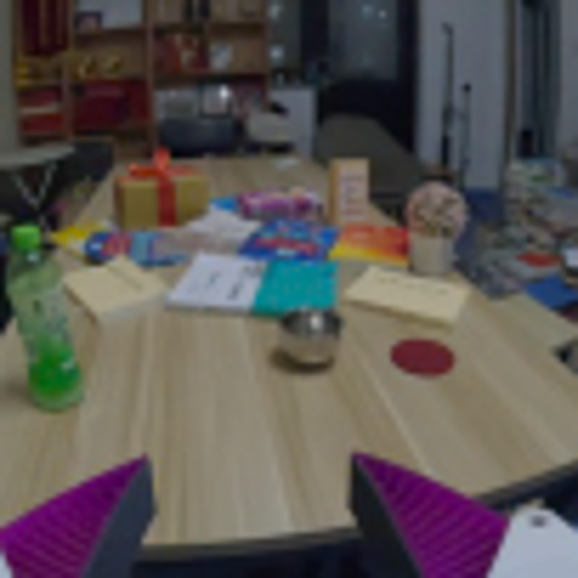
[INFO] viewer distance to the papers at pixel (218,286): 31.7 inches
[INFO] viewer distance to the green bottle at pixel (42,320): 18.8 inches
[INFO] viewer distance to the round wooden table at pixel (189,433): 19.8 inches
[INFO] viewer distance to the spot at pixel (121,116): 123.0 inches
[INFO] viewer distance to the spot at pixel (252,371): 24.5 inches
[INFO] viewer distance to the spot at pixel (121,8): 113.8 inches
